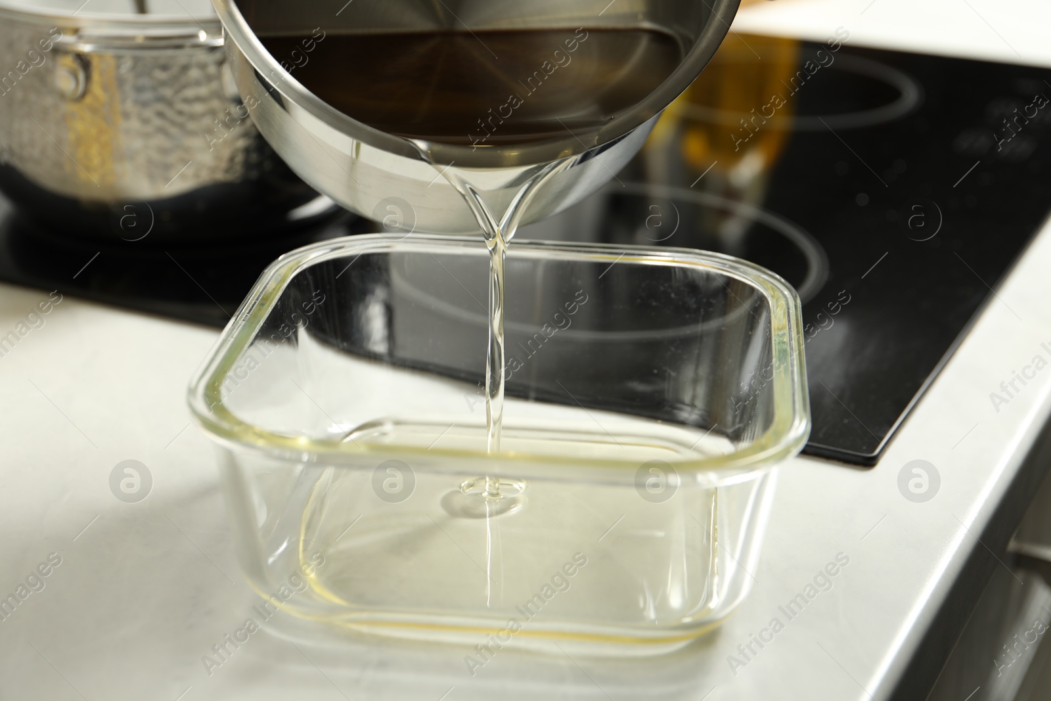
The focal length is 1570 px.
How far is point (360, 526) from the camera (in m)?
0.538
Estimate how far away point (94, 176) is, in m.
0.664
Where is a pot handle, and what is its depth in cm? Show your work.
Position in the image: (141, 39)
Edges: (55, 41), (223, 37)
Apparent size = sqrt((223 - 55)^2 + (41 - 37)^2) = 168 px
Real size ≈ 6.8 cm
Depth = focal length * real size / apparent size = 1570 * 6.8 / 168 = 63.5 cm
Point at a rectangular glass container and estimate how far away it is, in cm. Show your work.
Position in the image: (572, 453)
Edges: (198, 420), (803, 441)
Apparent size = sqrt((803 - 198)^2 + (441 - 420)^2) = 605 px
Real size ≈ 21.1 cm
Depth = focal length * real size / apparent size = 1570 * 21.1 / 605 = 54.8 cm
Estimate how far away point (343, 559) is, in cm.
52.3
